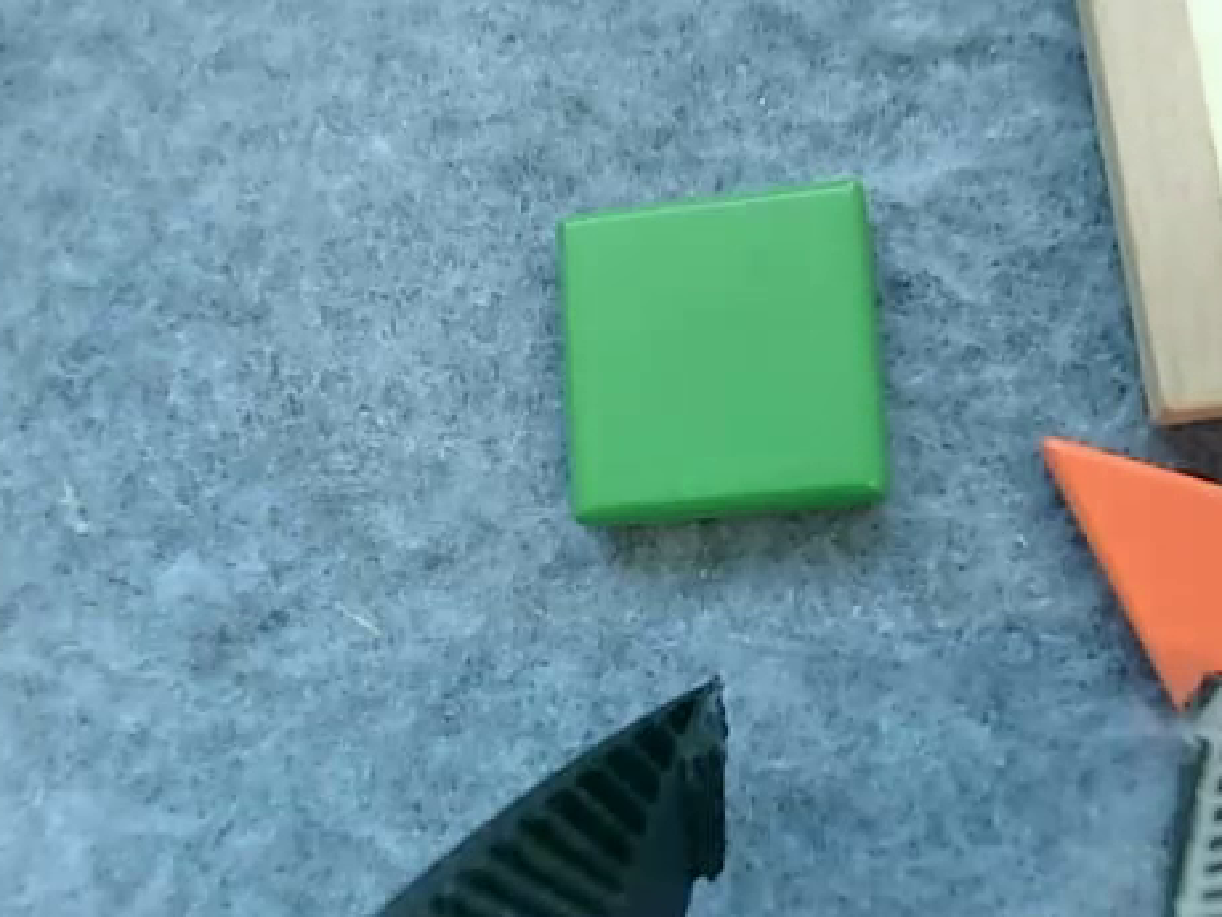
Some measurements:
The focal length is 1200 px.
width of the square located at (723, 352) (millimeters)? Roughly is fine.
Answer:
approx. 34mm
